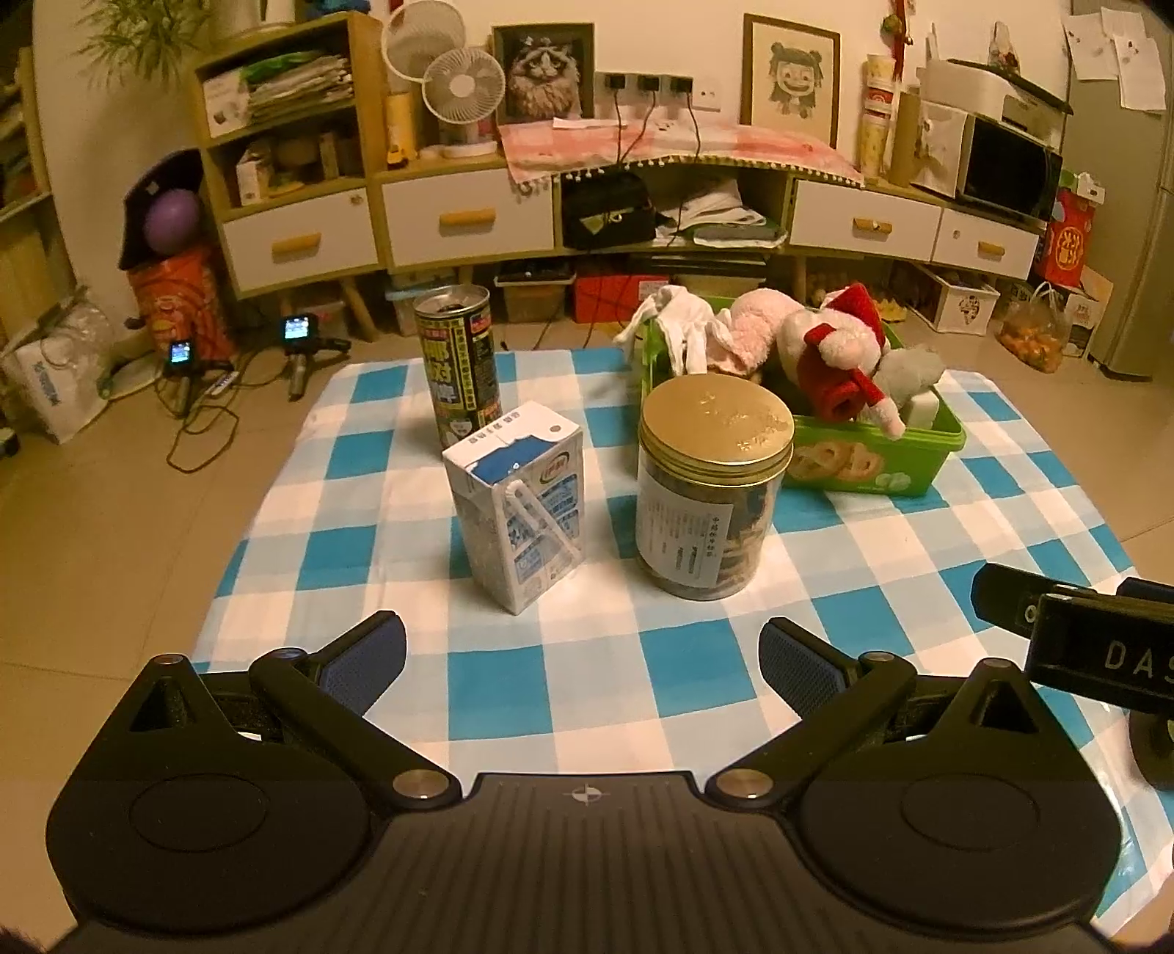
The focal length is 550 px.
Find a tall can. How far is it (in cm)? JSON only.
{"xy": [459, 360], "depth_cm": 35.4}
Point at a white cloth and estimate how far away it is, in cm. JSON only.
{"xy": [676, 323], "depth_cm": 39.3}
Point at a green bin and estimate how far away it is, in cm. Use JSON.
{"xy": [866, 459], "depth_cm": 36.3}
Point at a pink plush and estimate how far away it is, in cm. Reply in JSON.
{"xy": [749, 331], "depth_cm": 36.4}
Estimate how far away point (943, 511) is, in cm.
36.9
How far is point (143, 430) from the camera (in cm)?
103.3
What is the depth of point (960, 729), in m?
0.06
